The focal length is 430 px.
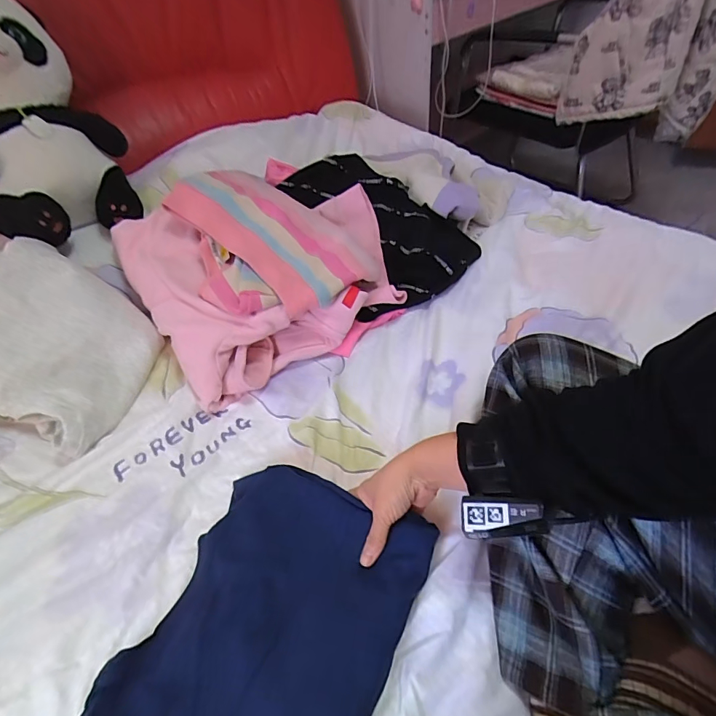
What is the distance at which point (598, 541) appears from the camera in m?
0.37

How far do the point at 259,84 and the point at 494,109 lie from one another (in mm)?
741

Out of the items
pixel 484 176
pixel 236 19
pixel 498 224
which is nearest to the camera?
pixel 498 224

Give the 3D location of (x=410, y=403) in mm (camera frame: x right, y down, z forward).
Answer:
(72, 63, 598)

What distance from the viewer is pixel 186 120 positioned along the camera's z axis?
1010mm

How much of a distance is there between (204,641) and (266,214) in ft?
1.91

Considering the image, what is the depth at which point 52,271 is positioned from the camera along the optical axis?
0.64 metres

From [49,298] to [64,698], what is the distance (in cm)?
50.1

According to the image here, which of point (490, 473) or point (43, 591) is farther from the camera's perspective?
point (43, 591)

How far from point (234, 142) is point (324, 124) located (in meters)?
0.24

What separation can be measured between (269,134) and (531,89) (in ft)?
2.81

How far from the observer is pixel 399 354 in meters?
0.66

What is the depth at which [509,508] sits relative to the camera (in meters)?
0.36

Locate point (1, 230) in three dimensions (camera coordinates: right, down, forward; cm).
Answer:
(-61.1, -21.8, 73.7)

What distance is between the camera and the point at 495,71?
4.829 feet

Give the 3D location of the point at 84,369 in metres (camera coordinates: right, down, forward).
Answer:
(-0.410, 0.017, 0.647)

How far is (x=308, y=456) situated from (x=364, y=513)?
0.12 meters

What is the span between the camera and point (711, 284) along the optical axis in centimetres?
72.0

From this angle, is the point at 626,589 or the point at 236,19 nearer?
the point at 626,589

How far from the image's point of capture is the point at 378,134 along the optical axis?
1073mm

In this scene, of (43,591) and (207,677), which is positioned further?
(43,591)

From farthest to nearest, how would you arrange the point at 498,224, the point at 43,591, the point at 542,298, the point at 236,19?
1. the point at 236,19
2. the point at 498,224
3. the point at 542,298
4. the point at 43,591

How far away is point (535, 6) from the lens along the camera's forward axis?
1.41 meters
